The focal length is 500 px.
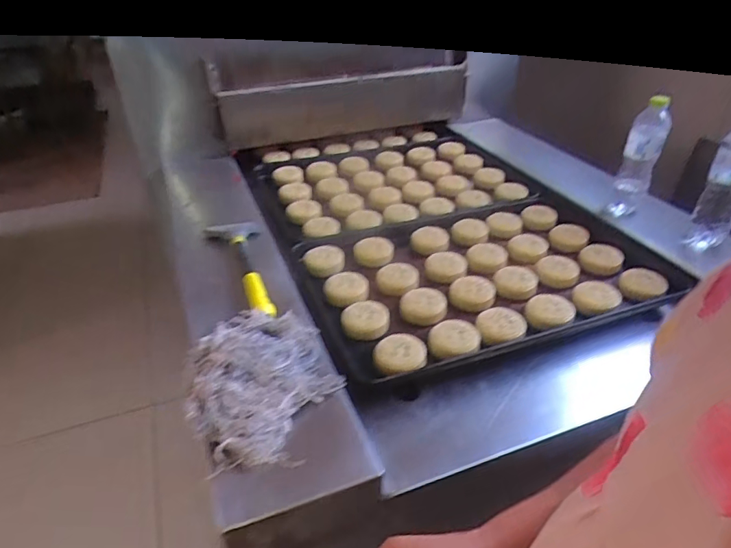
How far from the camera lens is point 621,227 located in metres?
1.048

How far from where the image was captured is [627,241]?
39.51 inches

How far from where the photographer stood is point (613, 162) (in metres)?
2.385

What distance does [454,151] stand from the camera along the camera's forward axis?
145.3 centimetres

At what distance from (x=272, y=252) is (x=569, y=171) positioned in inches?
35.03

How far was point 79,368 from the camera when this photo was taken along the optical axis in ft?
5.678

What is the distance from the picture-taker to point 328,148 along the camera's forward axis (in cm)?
138.1

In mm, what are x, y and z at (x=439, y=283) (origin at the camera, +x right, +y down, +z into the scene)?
(131, 16, 879)

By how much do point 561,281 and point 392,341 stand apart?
362mm

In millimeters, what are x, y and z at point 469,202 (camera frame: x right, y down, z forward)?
(244, -168, 1174)

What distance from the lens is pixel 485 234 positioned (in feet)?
3.409

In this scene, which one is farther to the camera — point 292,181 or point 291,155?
point 291,155

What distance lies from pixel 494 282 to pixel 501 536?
1.689 feet

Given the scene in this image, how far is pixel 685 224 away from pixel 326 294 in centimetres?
73.4

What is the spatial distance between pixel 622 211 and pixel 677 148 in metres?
0.777

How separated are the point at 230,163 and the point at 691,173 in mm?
1491

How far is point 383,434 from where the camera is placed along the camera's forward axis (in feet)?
2.116

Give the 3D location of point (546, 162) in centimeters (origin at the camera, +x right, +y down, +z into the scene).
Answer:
(50.6, -31.4, 140.0)

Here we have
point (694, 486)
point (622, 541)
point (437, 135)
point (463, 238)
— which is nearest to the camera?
point (694, 486)

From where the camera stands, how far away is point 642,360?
2.850 feet

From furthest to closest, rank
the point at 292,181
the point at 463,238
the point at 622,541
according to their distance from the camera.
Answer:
the point at 292,181
the point at 463,238
the point at 622,541

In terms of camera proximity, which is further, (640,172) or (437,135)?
(437,135)

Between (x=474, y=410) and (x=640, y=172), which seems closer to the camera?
(x=474, y=410)
